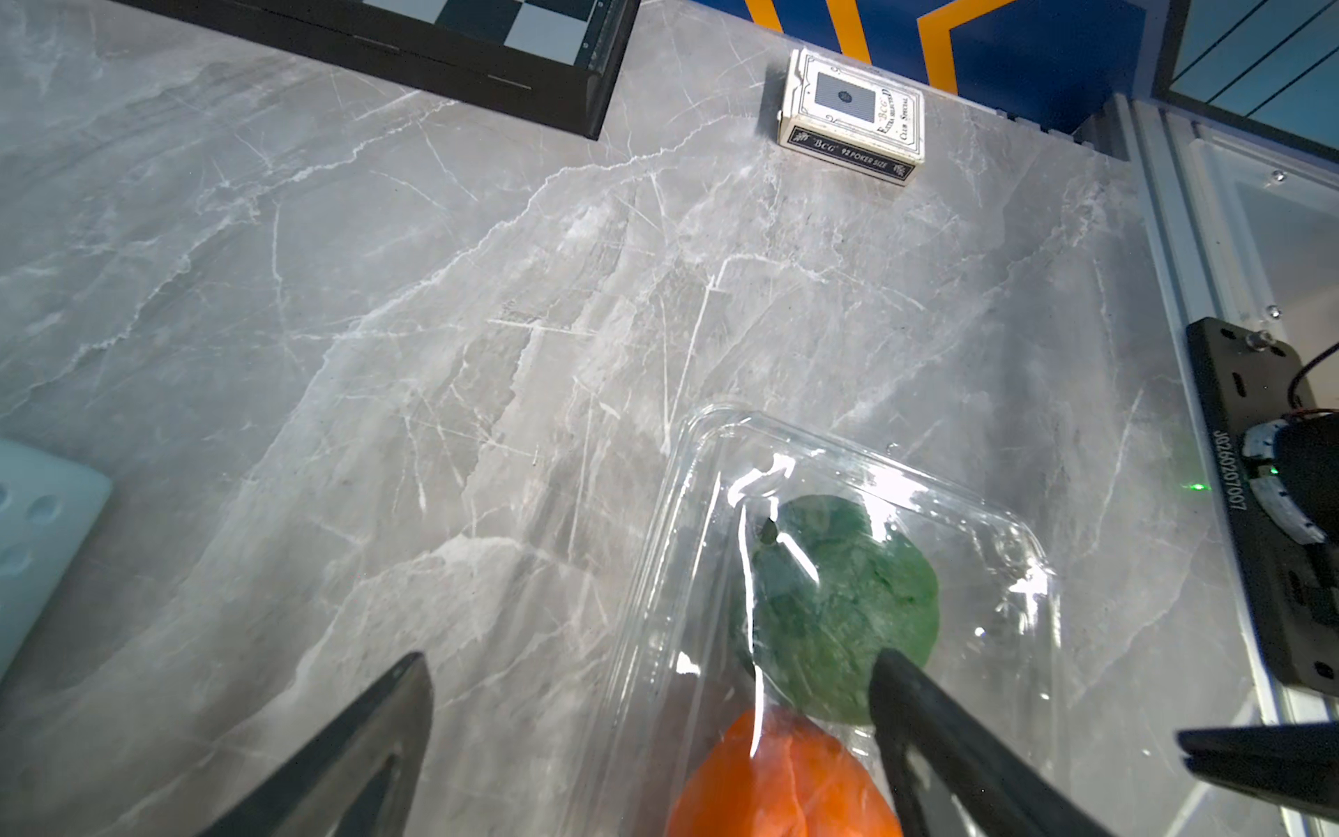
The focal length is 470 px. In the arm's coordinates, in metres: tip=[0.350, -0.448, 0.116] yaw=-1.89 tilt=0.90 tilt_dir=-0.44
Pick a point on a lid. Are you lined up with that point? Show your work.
Lid: pixel (788, 469)
Spot straight below the gripper: (622, 657)
Offset right in the picture ≈ 0.076 m
Offset up in the picture ≈ 0.073 m
Picture right, in the arm's axes = (cos(yaw), sin(yaw)) = (cos(-1.89), sin(-1.89)) = (-0.314, -0.949)
Picture up, in the arm's axes = (-sin(yaw), cos(yaw)) = (0.949, -0.314)
Move = offset right × picture right + offset up × picture up = 0.076 × (-0.314, -0.949) + 0.073 × (0.949, -0.314) = (0.045, -0.095) m
New position = tip + move = (0.350, -0.448) + (0.045, -0.095) = (0.395, -0.543) m
Length of the move = √(0.045² + (-0.095)²) = 0.105 m
Lined up (within 0.02 m)? 0.105 ≥ 0.02, so no
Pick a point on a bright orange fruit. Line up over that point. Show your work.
Bright orange fruit: pixel (797, 792)
Spot straight below the gripper: (622, 657)
Offset right in the picture ≈ 0.046 m
Offset up in the picture ≈ -0.030 m
Picture right, in the arm's axes = (cos(yaw), sin(yaw)) = (cos(-1.89), sin(-1.89)) = (-0.314, -0.949)
Picture up, in the arm's axes = (-sin(yaw), cos(yaw)) = (0.949, -0.314)
Move = offset right × picture right + offset up × picture up = 0.046 × (-0.314, -0.949) + (-0.030) × (0.949, -0.314) = (-0.043, -0.034) m
New position = tip + move = (0.350, -0.448) + (-0.043, -0.034) = (0.307, -0.482) m
Length of the move = √((-0.043)² + (-0.034)²) = 0.055 m
Lined up to begin with (within 0.02 m)? 0.055 ≥ 0.02, so no
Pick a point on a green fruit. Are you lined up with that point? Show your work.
Green fruit: pixel (825, 623)
Spot straight below the gripper: (622, 657)
Offset right in the picture ≈ 0.064 m
Offset up in the picture ≈ 0.011 m
Picture right, in the arm's axes = (cos(yaw), sin(yaw)) = (cos(-1.89), sin(-1.89)) = (-0.314, -0.949)
Picture up, in the arm's axes = (-sin(yaw), cos(yaw)) = (0.949, -0.314)
Move = offset right × picture right + offset up × picture up = 0.064 × (-0.314, -0.949) + 0.011 × (0.949, -0.314) = (-0.010, -0.064) m
New position = tip + move = (0.350, -0.448) + (-0.010, -0.064) = (0.340, -0.512) m
Length of the move = √((-0.010)² + (-0.064)²) = 0.065 m
Lined up (within 0.02 m)? 0.065 ≥ 0.02, so no
